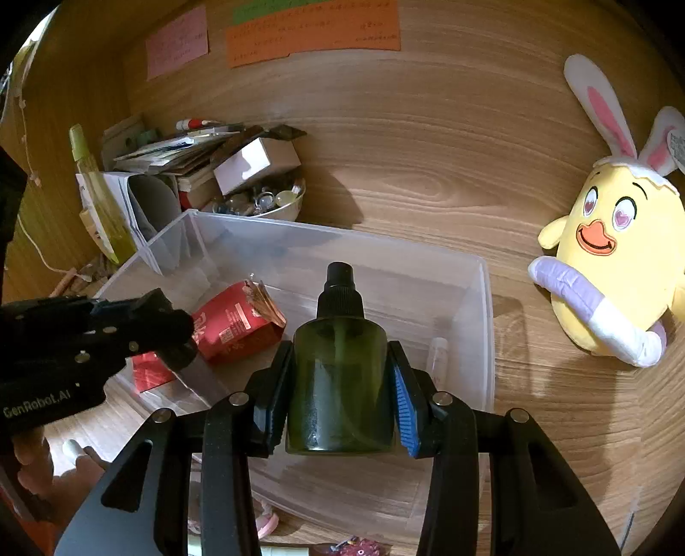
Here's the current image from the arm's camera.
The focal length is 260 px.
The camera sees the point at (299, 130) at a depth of 0.266 m.
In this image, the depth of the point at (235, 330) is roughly 0.178 m.
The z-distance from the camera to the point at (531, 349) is 0.179 m.
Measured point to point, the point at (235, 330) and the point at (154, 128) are 0.405 m apart.
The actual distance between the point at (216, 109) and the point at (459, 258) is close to 0.346 m.
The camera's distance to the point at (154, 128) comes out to 0.310 m.
